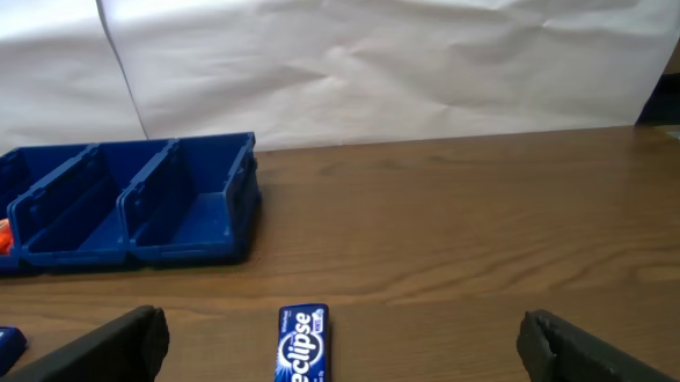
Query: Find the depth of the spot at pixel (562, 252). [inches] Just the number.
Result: 14.4
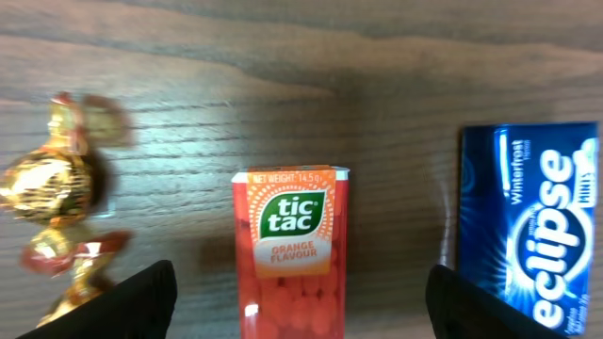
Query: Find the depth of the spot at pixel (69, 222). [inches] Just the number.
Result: 4.0
